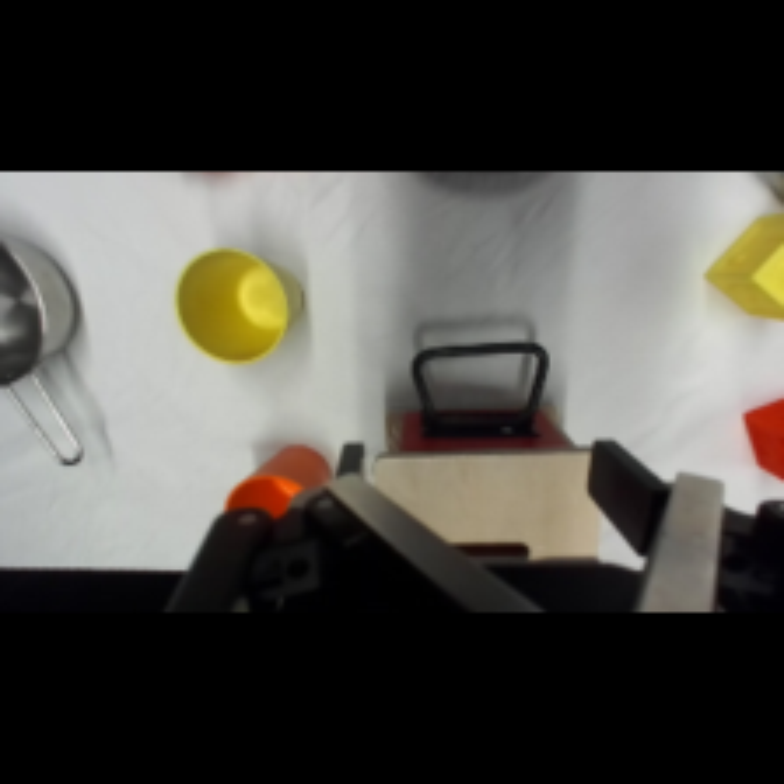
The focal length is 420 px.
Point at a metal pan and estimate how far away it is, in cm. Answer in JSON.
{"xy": [50, 309], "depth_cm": 34.4}
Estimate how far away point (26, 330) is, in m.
0.395
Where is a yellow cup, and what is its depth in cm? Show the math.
Pixel: (236, 306)
Endpoints: (180, 281), (280, 331)
Size in pixels = sqrt((280 - 180)^2 + (331 - 281)^2) = 112 px
True size ≈ 9.5 cm
Depth = focal length * true size / size in pixels = 420 * 9.5 / 112 = 35.6 cm
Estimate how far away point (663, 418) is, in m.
0.386
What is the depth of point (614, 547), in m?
0.425
